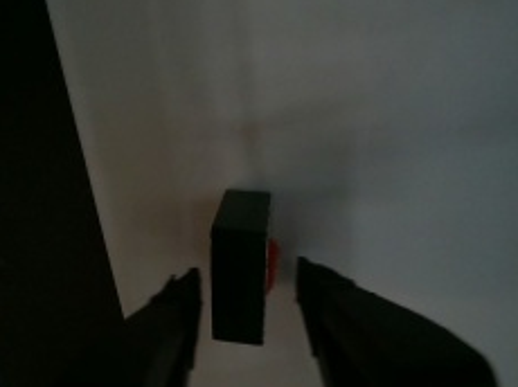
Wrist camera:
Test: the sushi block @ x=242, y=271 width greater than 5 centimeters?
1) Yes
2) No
2
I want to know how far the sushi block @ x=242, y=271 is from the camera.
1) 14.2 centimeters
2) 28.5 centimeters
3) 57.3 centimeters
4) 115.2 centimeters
1
